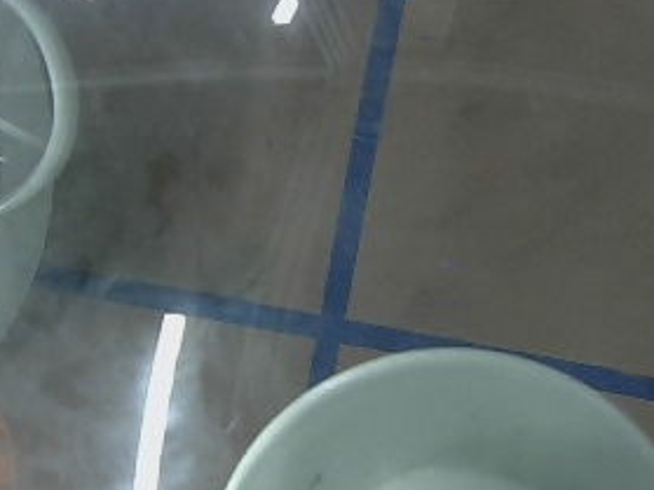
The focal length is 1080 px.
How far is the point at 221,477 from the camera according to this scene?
230 mm

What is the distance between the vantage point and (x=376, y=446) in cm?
15.3

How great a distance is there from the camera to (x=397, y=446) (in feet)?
0.50

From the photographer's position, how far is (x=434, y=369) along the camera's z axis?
15.4cm

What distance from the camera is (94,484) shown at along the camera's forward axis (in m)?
0.22

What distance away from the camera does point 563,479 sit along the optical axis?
0.15 metres

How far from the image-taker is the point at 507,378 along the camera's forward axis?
153 mm

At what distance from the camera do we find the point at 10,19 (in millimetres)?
200

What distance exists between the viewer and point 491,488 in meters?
0.14
